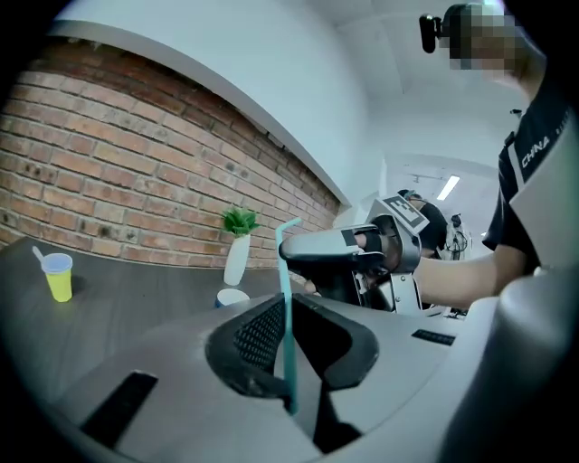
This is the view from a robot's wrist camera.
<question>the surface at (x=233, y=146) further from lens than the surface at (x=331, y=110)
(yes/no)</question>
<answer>no</answer>
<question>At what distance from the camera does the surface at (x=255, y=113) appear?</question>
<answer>The distance between the lens and the surface at (x=255, y=113) is 17.5 in.</answer>
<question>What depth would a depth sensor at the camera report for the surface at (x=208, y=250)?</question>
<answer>The distance from the camera to the surface at (x=208, y=250) is 20.8 in.</answer>
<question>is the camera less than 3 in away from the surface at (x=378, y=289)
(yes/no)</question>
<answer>no</answer>
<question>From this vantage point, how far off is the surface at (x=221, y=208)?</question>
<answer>The camera sees the surface at (x=221, y=208) at a depth of 21.2 in.</answer>
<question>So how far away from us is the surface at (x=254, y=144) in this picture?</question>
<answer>The depth at the surface at (x=254, y=144) is 22.5 in.</answer>
